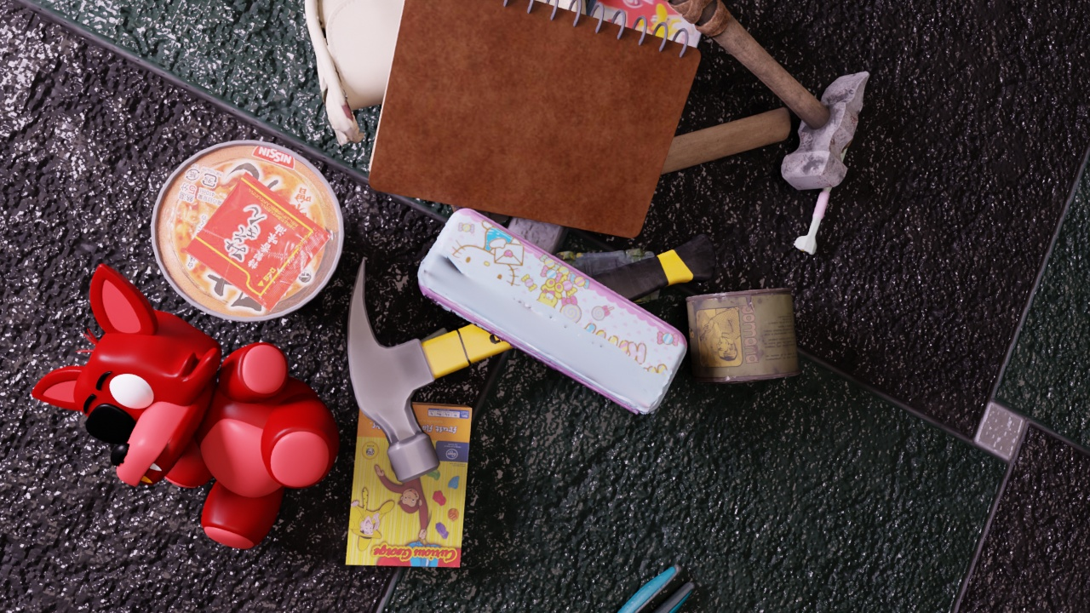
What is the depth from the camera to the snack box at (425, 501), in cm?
63.5
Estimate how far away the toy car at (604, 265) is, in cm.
67.9
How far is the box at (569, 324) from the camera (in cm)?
60.5
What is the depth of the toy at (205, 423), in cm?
56.2
